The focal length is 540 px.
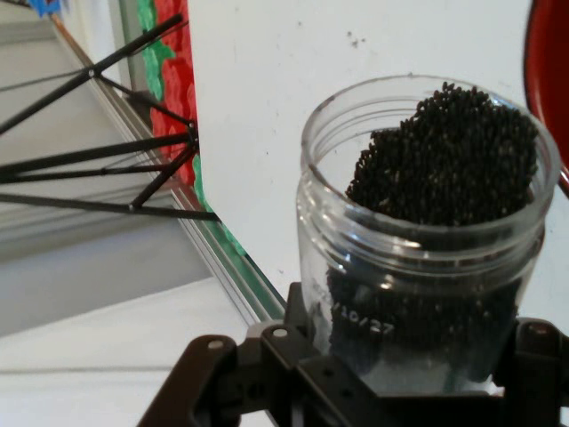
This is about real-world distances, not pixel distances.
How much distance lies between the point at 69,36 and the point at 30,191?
1.18 metres

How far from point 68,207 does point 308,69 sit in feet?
1.73

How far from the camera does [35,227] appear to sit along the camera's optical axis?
1125 mm

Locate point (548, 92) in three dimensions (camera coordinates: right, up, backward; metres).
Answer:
(0.116, 0.053, -0.239)

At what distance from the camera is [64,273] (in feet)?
3.50

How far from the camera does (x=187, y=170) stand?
1.17m

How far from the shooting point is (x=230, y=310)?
987 millimetres

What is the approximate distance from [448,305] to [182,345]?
0.84 metres

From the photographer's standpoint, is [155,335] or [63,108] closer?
[155,335]

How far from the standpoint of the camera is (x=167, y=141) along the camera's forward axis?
3.334ft

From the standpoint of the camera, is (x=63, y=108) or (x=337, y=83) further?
(x=63, y=108)

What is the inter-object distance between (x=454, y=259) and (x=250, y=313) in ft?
2.60

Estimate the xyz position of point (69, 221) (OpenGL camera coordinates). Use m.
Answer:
(-0.457, -0.017, -1.153)

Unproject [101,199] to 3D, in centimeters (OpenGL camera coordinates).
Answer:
(-41.1, 3.0, -121.6)

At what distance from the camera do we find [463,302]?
5.02 inches

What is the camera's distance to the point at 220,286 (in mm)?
1041

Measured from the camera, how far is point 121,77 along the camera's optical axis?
4.359ft

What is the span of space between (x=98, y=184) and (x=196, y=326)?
1.669 ft

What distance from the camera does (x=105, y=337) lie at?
923mm

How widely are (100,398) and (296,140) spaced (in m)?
0.52

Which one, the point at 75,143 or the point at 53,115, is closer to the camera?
the point at 75,143

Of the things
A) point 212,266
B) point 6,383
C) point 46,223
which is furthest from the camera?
point 46,223

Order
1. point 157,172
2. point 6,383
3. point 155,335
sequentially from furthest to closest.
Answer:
point 157,172, point 155,335, point 6,383
